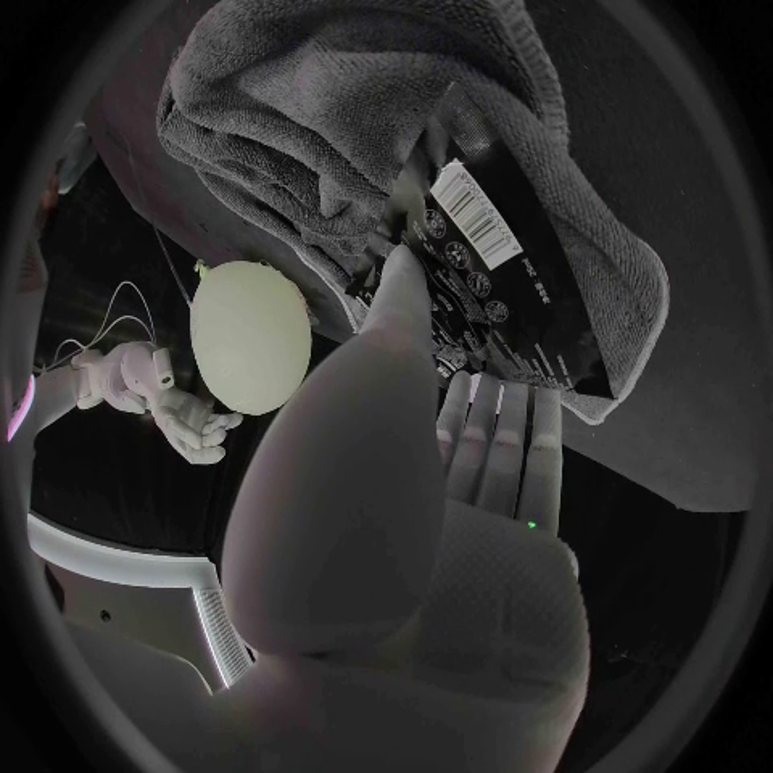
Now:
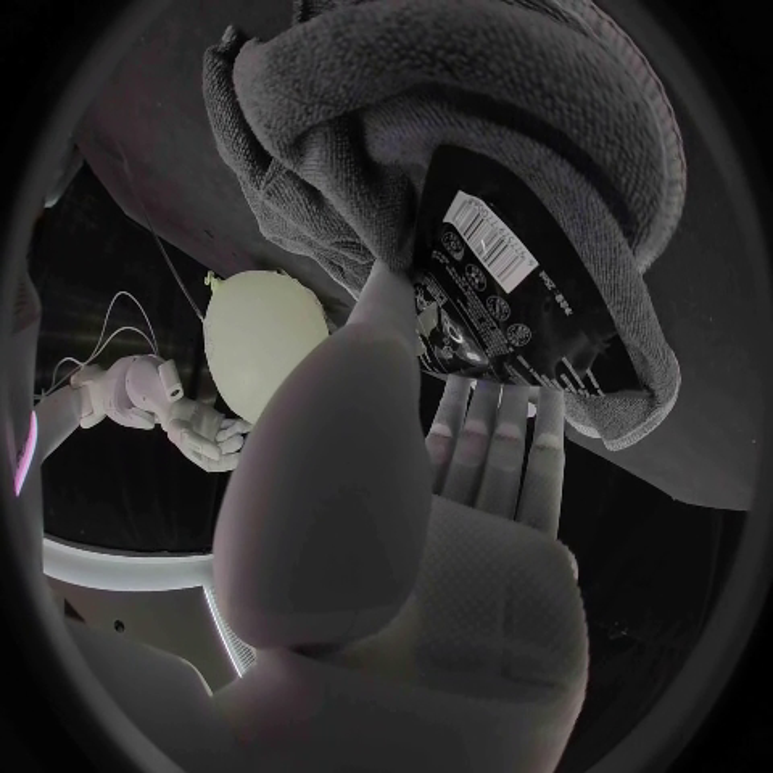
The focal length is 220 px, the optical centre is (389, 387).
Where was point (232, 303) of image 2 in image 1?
[219, 291]
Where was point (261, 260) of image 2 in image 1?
[248, 251]
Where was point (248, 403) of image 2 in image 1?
[230, 390]
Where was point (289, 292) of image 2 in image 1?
[273, 283]
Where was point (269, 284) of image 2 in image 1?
[255, 274]
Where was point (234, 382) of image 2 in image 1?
[216, 367]
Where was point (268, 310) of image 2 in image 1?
[251, 298]
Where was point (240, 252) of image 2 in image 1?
[232, 246]
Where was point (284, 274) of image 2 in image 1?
[268, 266]
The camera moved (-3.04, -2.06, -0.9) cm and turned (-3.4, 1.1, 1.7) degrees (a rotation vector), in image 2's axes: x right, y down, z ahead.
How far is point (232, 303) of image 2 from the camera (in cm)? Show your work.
Match in image 1: (219, 291)
Lens distortion: too large to triangulate
Estimated depth ≈ 19.7 cm
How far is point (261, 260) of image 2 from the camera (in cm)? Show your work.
Match in image 1: (248, 251)
Lens distortion: too large to triangulate
Estimated depth ≈ 23.4 cm
